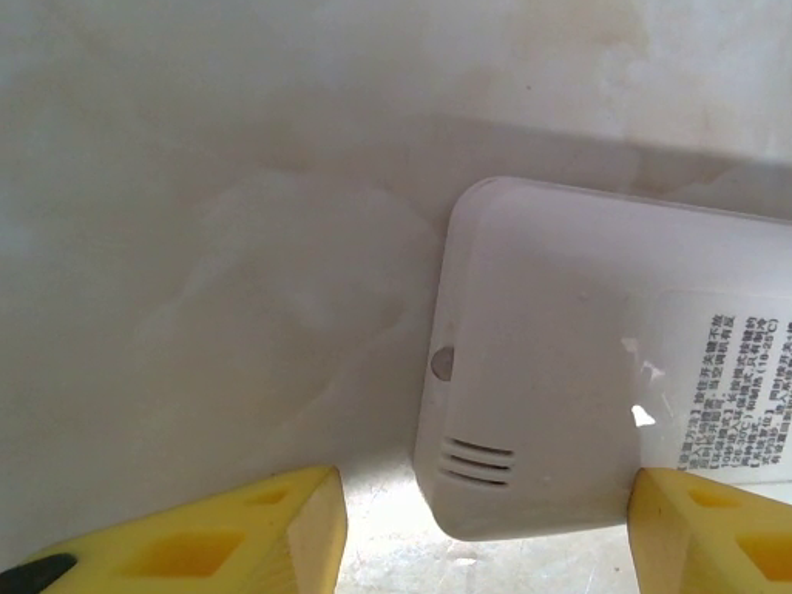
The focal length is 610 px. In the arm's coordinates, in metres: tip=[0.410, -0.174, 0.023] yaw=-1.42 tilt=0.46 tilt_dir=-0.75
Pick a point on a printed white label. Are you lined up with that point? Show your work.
Printed white label: pixel (763, 386)
Where the gripper would land: (487, 496)
Gap right in the picture ≈ 0.042 m
Gap up in the picture ≈ 0.017 m
Picture right, in the arm's axes = (cos(yaw), sin(yaw)) = (cos(-1.42), sin(-1.42)) = (0.150, -0.989)
Picture up, in the arm's axes = (-sin(yaw), cos(yaw)) = (0.989, 0.150)
Move = gap right × picture right + gap up × picture up = 0.042 × (0.150, -0.989) + 0.017 × (0.989, 0.150) = (0.023, -0.039) m
Goal = tip + move = (0.410, -0.174) + (0.023, -0.039) = (0.433, -0.213) m
Length of the move = √(0.023² + (-0.039)²) = 0.045 m
Lined up (within 0.02 m)? 0.045 ≥ 0.02, so no
